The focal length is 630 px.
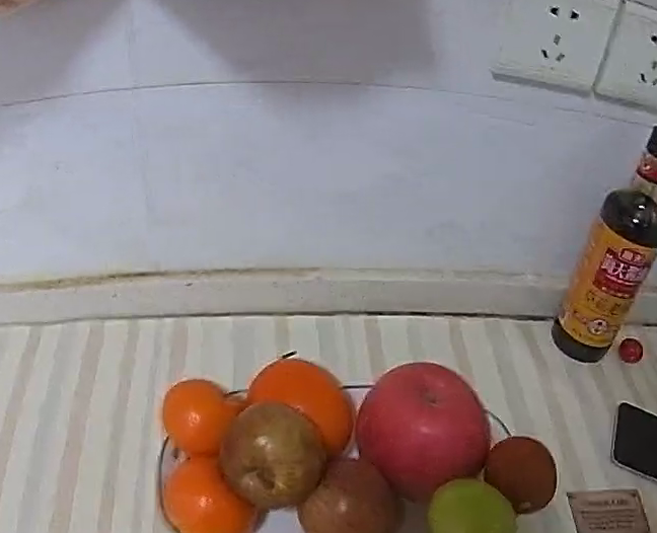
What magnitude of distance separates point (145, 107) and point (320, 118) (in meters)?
0.132

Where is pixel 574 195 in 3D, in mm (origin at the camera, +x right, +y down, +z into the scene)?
(220, -75, 539)

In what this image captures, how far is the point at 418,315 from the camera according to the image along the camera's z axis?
60.2cm

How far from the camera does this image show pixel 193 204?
0.519 metres

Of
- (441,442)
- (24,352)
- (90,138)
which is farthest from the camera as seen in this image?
(24,352)

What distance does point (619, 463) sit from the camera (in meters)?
0.482

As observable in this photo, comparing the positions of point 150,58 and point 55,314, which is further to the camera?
point 55,314

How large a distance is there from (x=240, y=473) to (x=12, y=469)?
218 millimetres

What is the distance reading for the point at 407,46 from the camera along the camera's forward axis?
442 mm

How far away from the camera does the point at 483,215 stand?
1.813 feet

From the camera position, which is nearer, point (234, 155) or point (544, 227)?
point (234, 155)

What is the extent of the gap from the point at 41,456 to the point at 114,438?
6.3 centimetres

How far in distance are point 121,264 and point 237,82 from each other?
204mm

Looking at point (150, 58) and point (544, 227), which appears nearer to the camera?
point (150, 58)

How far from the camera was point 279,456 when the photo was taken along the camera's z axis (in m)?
0.355

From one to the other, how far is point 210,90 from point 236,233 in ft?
0.456

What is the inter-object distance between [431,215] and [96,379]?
0.324m

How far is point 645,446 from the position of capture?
496 mm

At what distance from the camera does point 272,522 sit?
413 millimetres

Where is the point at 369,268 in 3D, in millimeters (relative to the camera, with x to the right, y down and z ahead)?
(38, 1, 583)

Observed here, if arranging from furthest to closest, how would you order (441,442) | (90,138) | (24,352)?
1. (24,352)
2. (90,138)
3. (441,442)

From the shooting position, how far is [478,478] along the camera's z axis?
1.261 ft

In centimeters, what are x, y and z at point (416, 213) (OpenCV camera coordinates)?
(7.6, -4.8, 54.5)
